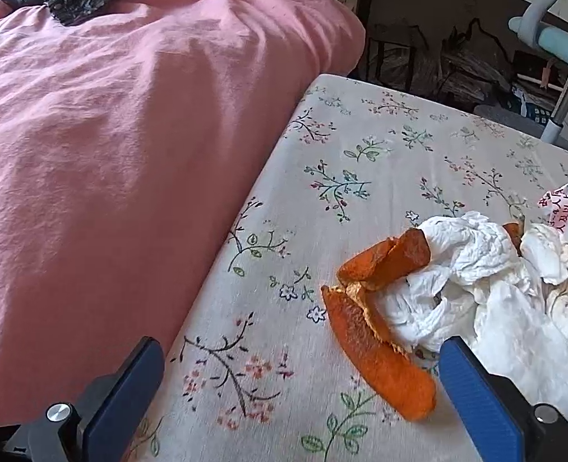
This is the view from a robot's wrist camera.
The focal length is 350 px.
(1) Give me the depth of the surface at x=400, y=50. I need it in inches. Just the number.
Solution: 46.3
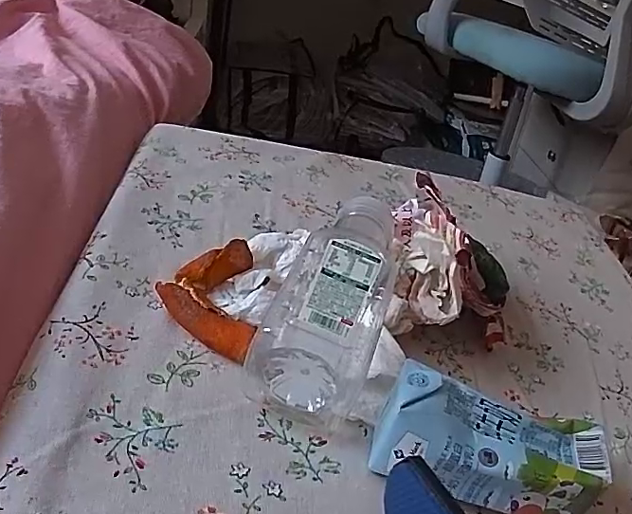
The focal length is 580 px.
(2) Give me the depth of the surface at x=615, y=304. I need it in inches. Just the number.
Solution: 19.1
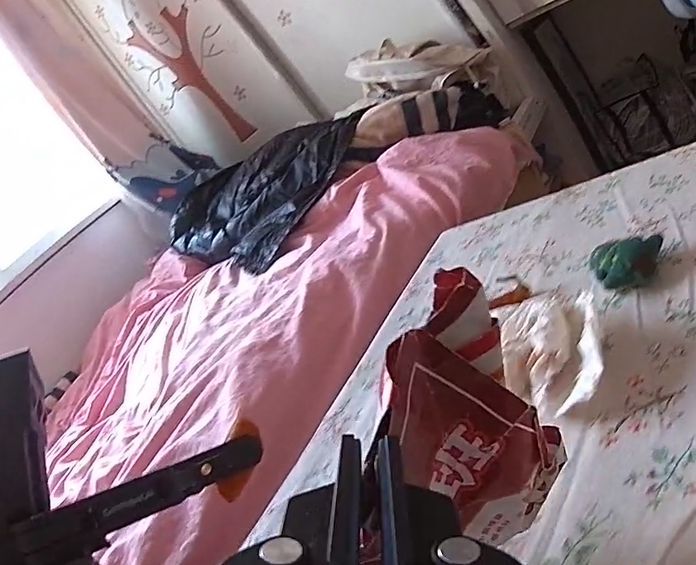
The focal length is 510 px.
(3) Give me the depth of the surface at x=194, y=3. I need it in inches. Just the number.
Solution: 58.2
